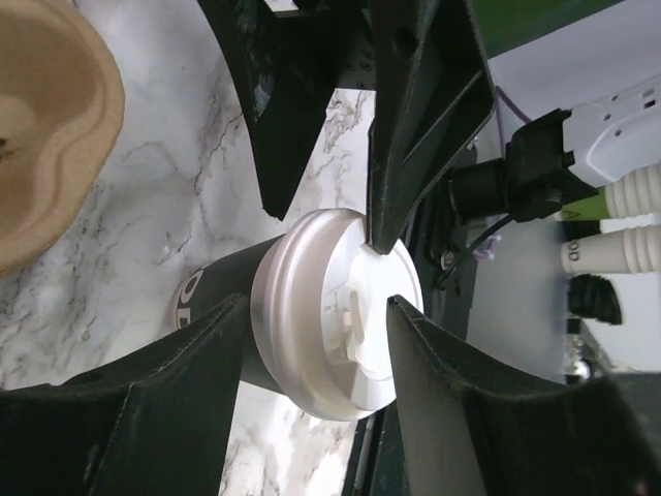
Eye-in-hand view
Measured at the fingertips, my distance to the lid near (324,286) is 0.9 cm.
